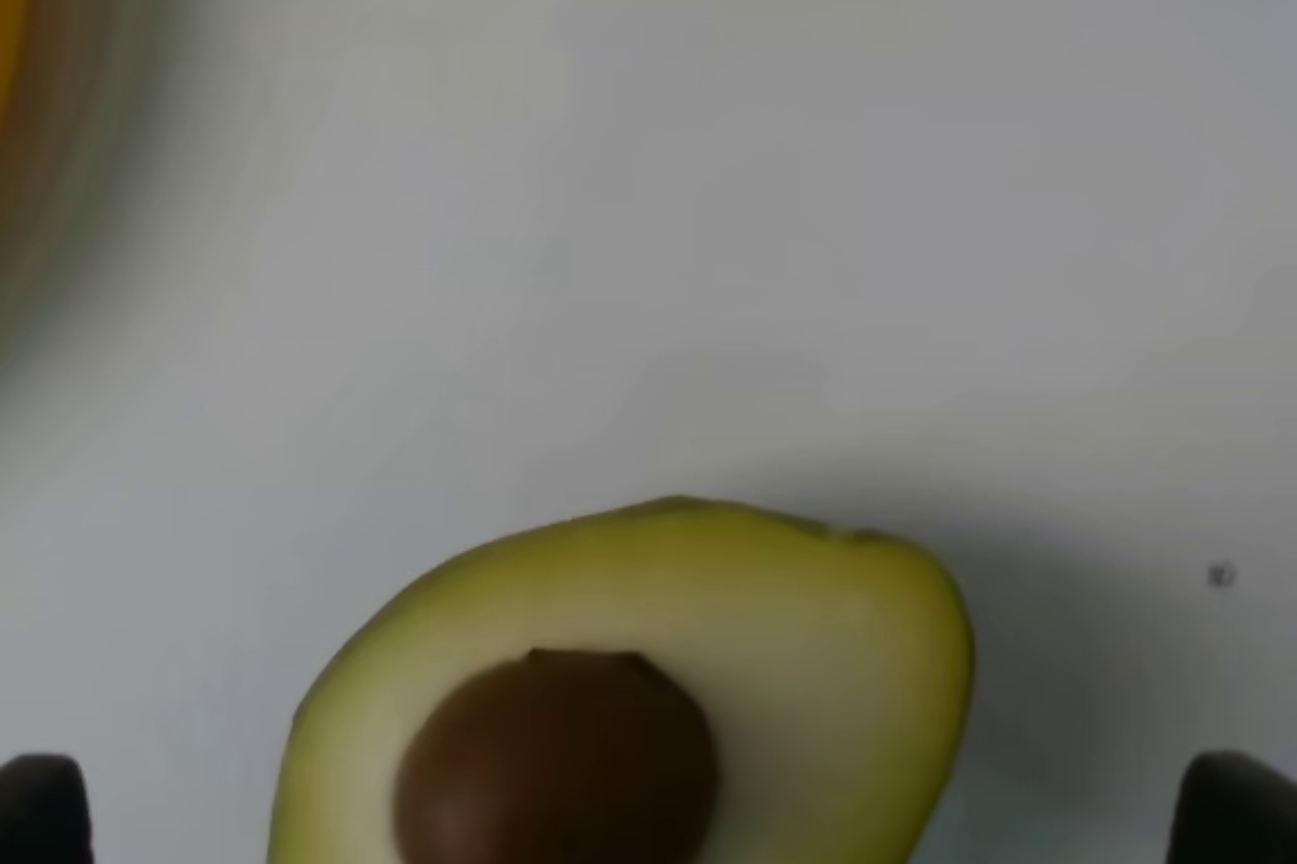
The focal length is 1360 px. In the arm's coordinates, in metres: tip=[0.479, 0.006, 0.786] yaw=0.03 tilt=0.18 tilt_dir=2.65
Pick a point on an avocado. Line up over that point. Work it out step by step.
Avocado: pixel (633, 751)
Going straight down, the gripper lands at: (658, 632)
Error right in the picture ~ -0.001 m
Error up in the picture ~ -0.008 m
Picture right, in the arm's axes = (cos(yaw), sin(yaw)) = (cos(0.03), sin(0.03)) = (1.000, 0.030)
Picture up, in the arm's axes = (-sin(yaw), cos(yaw)) = (-0.030, 1.000)
Move = error right * picture right + error up * picture up = -0.001 * (1.000, 0.030) + (-0.008) * (-0.030, 1.000) = (-0.001, -0.008) m
Goal = tip + move = (0.479, 0.006) + (-0.001, -0.008) = (0.478, -0.002) m
Distance to move = sqrt((-0.001)**2 + (-0.008)**2) = 0.008 m
Already lined up (within 0.02 m)? 0.008 < 0.02, so yes
